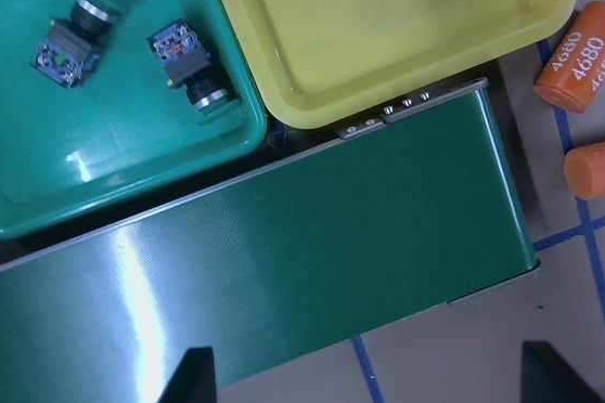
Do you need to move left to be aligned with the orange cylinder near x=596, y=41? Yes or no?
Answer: No
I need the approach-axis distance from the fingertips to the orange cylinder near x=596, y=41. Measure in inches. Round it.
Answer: 10
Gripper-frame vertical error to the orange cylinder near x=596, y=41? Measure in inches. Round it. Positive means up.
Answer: 5
